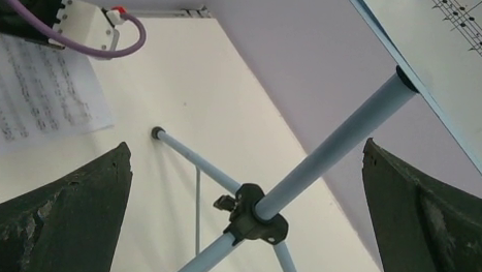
<question>Moving at the same steady speed straight from the camera, which could the gripper reach last, the stand leg near (283, 253) or the page near (480, 1)?</question>
<answer>The stand leg</answer>
<question>Sorting the stand leg near (283, 253) and the page near (480, 1) by pixel x in ascending order, which comes first, the page near (480, 1) or the stand leg near (283, 253)?</question>
<answer>The stand leg</answer>
<question>If I want to set a napkin beside the page near (480, 1) on the side facing the stand leg near (283, 253), which side of the page near (480, 1) is that in the image, left or right?</question>
<answer>Left</answer>
